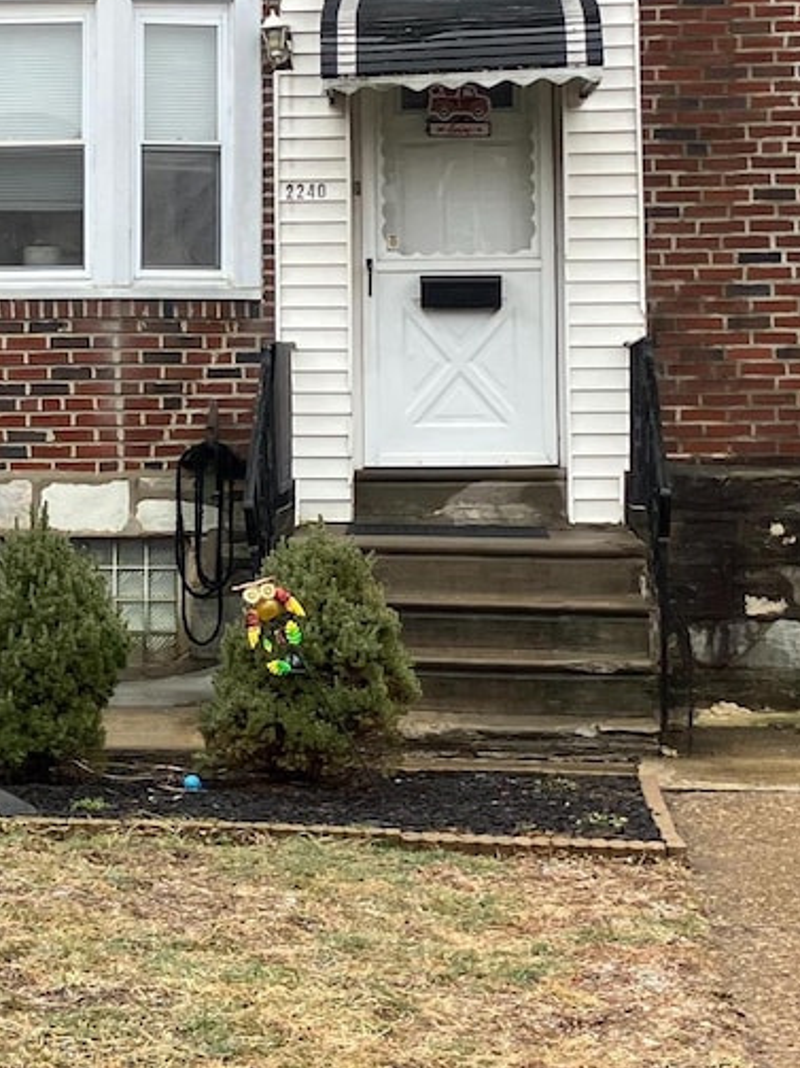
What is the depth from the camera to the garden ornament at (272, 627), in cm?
843.0
